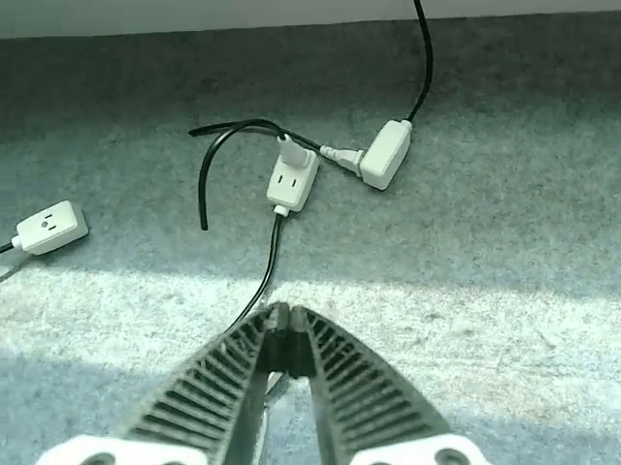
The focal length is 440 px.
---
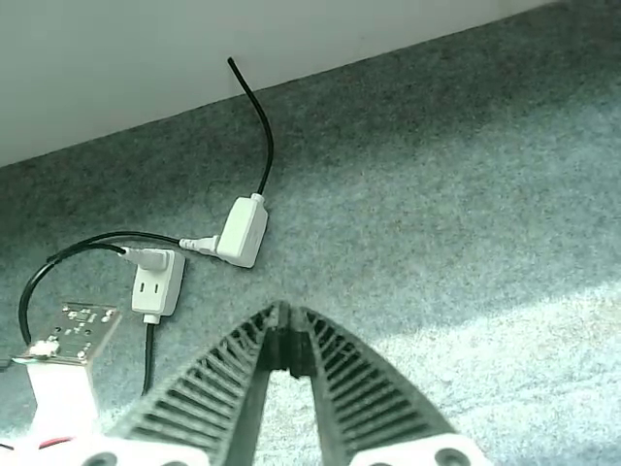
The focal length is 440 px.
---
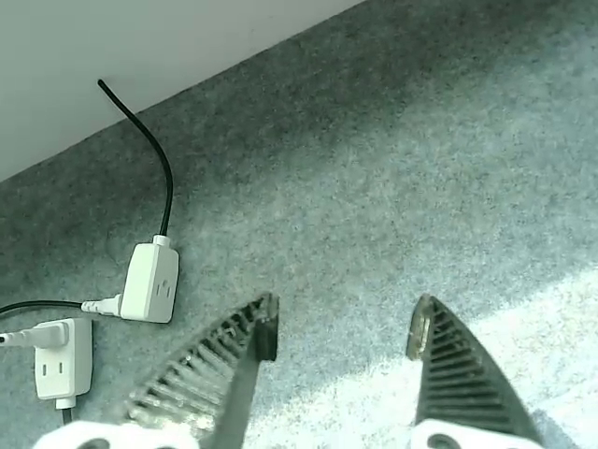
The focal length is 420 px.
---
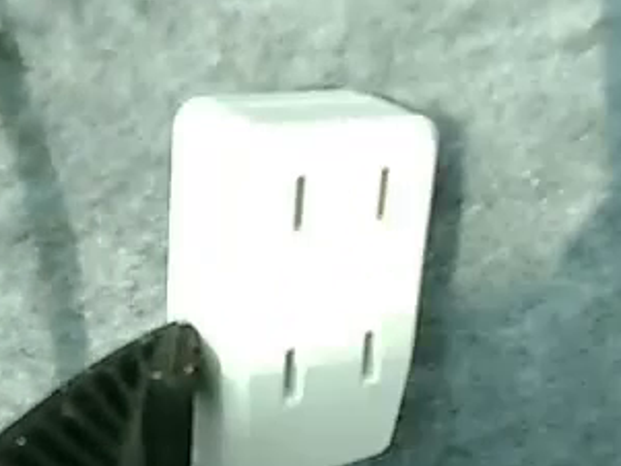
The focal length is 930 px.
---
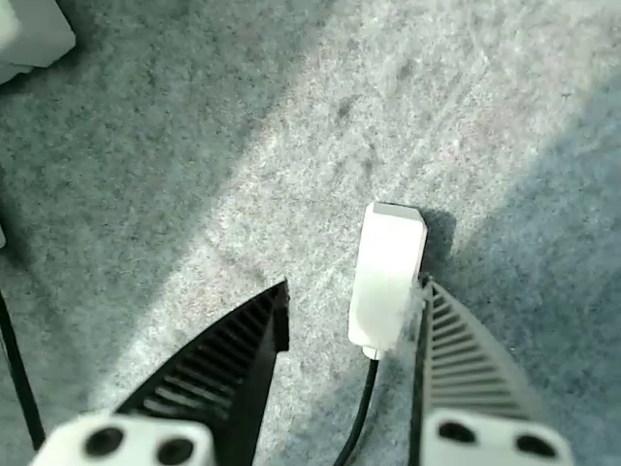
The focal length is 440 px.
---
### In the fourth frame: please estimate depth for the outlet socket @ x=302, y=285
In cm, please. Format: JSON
{"estimate_cm": 11.4}

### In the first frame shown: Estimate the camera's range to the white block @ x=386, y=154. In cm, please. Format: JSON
{"estimate_cm": 33.0}

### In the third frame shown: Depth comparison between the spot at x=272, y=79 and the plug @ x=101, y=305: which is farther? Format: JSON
{"estimate": "spot at x=272, y=79"}

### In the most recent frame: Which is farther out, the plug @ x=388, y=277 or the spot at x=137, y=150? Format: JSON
{"estimate": "spot at x=137, y=150"}

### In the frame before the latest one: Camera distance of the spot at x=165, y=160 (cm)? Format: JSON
{"estimate_cm": 13.1}

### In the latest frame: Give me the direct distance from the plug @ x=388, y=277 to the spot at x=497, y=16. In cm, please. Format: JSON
{"estimate_cm": 9.7}

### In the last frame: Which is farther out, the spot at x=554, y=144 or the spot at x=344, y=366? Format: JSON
{"estimate": "spot at x=344, y=366"}

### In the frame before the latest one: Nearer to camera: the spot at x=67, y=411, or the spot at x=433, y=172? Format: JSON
{"estimate": "spot at x=67, y=411"}

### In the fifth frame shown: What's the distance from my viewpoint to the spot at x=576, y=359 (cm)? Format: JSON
{"estimate_cm": 17.6}

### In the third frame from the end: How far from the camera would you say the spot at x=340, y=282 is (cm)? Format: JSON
{"estimate_cm": 27.2}

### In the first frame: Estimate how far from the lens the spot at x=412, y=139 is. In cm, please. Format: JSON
{"estimate_cm": 36.1}

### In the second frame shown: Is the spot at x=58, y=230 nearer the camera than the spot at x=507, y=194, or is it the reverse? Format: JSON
{"estimate": "spot at x=507, y=194"}

